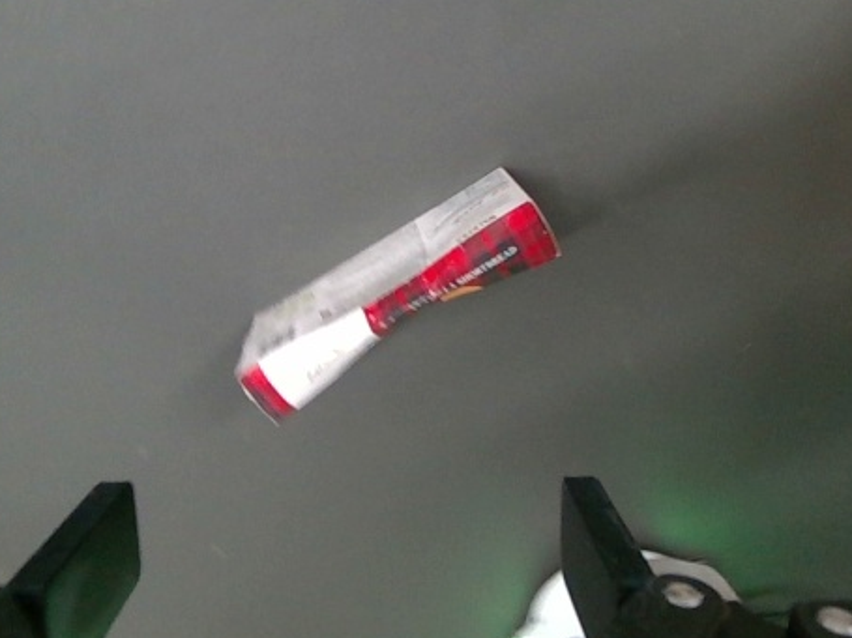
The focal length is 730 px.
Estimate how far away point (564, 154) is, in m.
0.518
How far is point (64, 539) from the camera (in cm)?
12.2
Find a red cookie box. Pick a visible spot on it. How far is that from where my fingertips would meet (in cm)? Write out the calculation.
Where the fingertips would meet: pixel (342, 485), depth: about 16.3 cm
Red cookie box: pixel (401, 289), depth: about 43.0 cm
Forward = object depth - fingertip depth = 43.0 - 16.3 = 26.7 cm
Right of the fingertips: about 1.5 cm
Down from the fingertips: about -3.1 cm
Total distance = sqrt(forward^2 + right^2 + down^2) = sqrt(26.7^2 + 1.5^2 + (-3.1)^2) = 26.9 cm
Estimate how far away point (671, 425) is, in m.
0.596
